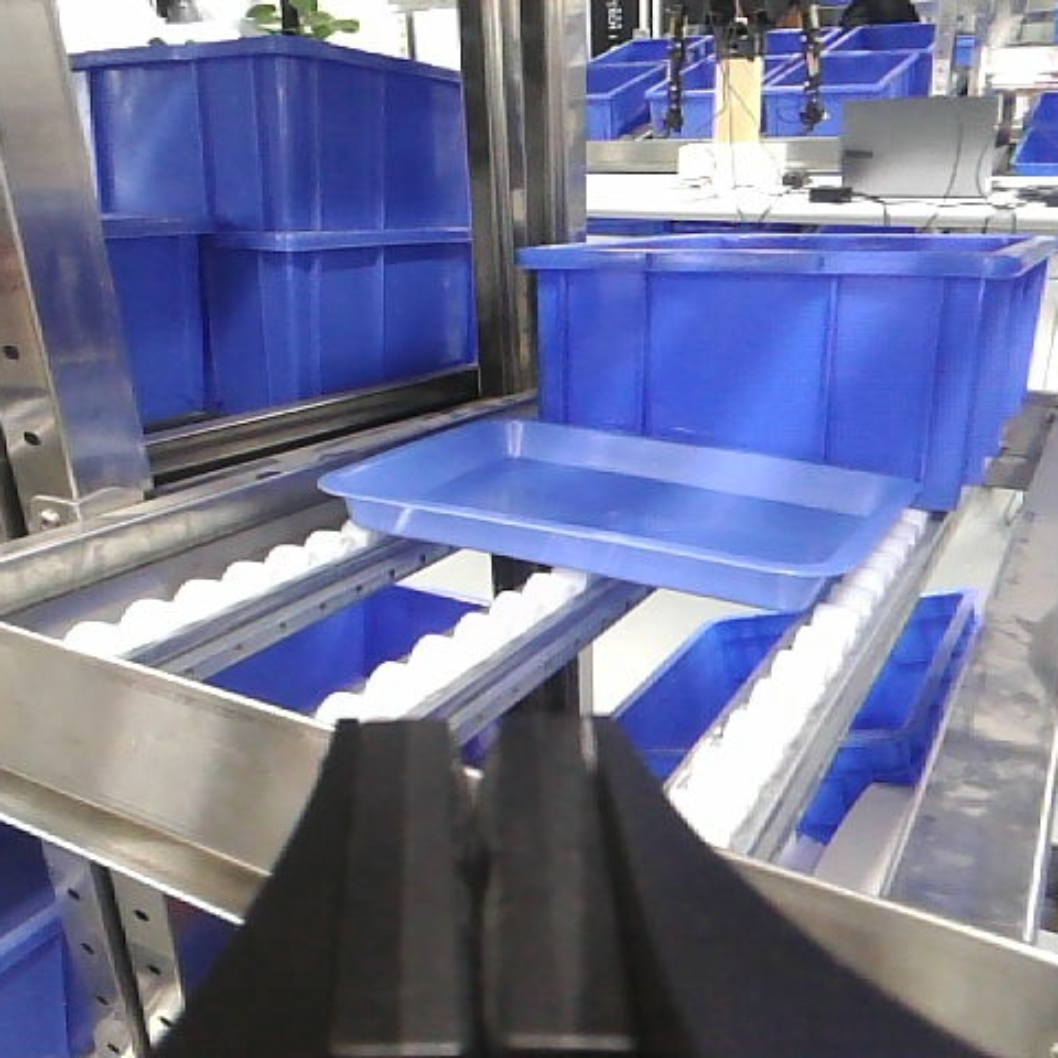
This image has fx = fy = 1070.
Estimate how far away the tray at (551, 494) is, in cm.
67.8
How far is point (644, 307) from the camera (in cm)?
79.5
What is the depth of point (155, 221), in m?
0.891
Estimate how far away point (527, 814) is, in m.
0.097
